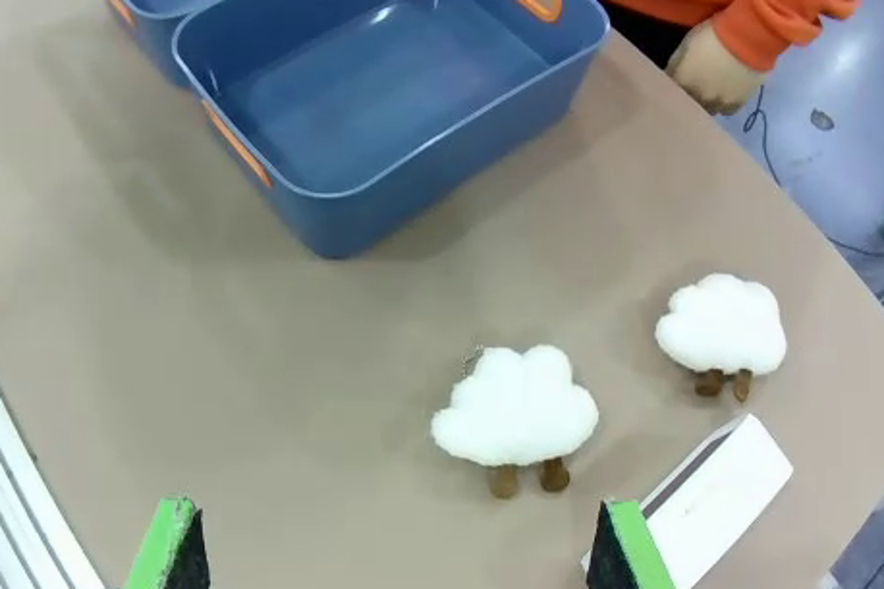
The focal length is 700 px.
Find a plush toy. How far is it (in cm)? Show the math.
Location: (520, 412)
Edge pixels: (469, 377), (568, 454)
Size in the image = sqrt((568 - 469)^2 + (454 - 377)^2) = 125 px
True size: about 7.8 cm
Distance from the camera = focal length * true size / size in the image = 700 * 7.8 / 125 = 43.7 cm
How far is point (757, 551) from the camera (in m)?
0.422
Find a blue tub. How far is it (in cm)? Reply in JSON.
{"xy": [379, 70], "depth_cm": 55.3}
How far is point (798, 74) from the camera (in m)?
1.734
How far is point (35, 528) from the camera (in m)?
0.558
